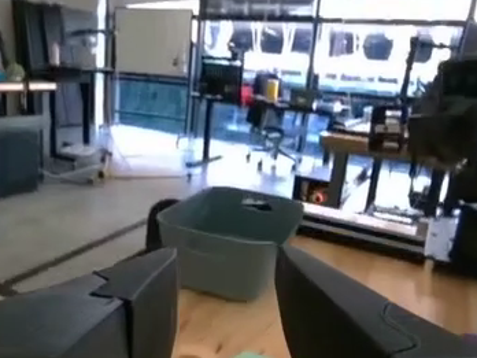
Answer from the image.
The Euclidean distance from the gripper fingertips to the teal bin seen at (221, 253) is 37 centimeters.
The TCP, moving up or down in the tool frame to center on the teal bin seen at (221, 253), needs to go 17 centimeters down.
